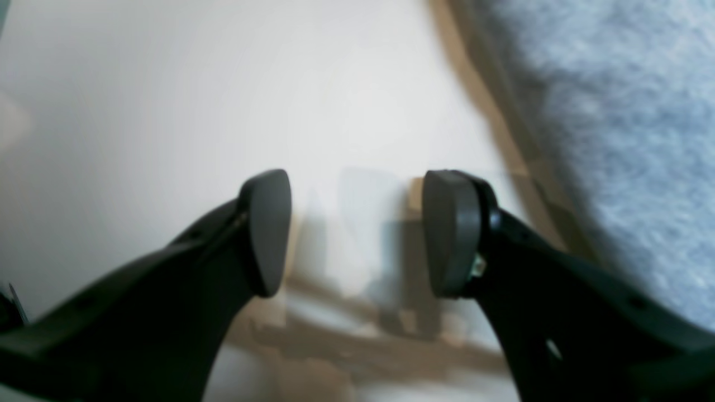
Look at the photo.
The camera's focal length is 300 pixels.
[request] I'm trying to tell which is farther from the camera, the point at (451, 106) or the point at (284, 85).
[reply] the point at (284, 85)
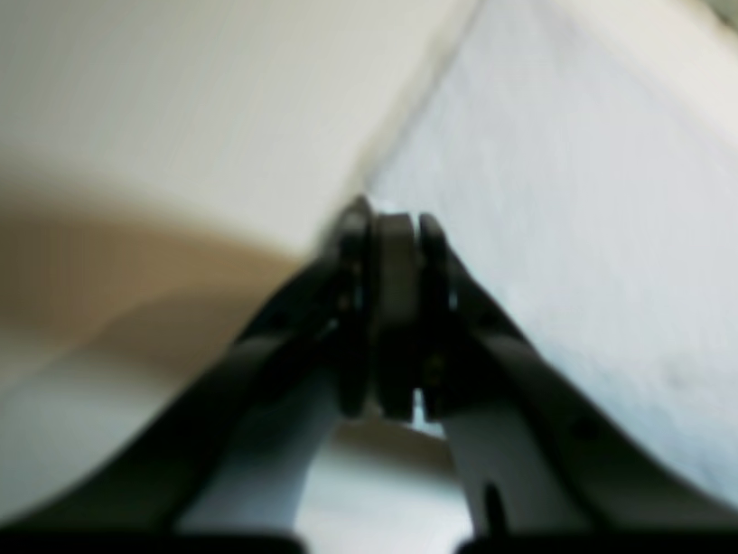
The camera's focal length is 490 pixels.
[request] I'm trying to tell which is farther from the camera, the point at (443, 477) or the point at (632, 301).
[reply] the point at (632, 301)
